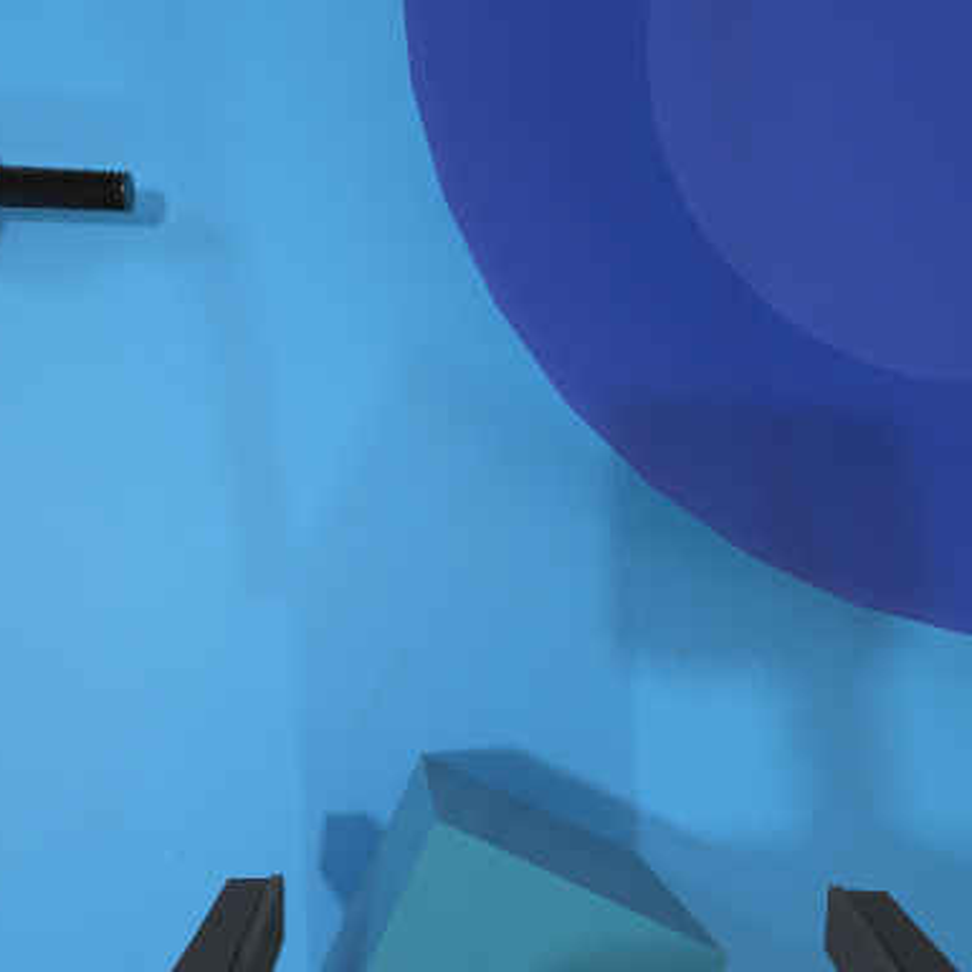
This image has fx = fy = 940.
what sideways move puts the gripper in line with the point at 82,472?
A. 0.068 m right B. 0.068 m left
B
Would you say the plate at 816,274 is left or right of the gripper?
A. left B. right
B
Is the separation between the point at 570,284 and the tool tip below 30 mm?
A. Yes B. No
B
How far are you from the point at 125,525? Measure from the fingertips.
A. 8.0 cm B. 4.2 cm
A
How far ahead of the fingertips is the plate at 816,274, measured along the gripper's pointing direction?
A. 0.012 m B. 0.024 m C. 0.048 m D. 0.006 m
C
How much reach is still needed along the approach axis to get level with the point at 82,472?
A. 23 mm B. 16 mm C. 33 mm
C
